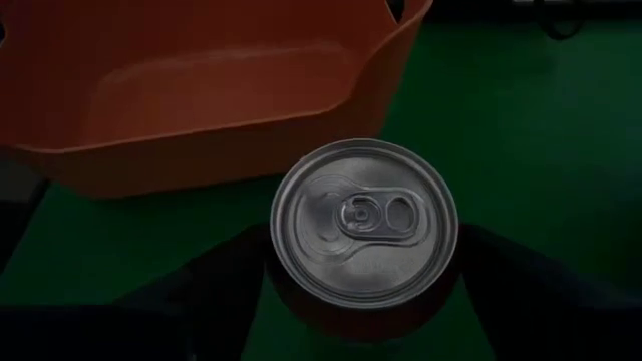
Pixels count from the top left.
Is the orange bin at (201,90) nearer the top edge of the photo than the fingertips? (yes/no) yes
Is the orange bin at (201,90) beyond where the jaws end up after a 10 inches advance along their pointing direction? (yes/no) no
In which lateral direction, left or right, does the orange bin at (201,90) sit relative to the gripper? left
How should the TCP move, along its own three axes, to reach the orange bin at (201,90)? left by 0.118 meters / up by 0.030 meters / forward by 0.201 meters
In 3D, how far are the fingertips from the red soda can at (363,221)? 0.014 meters
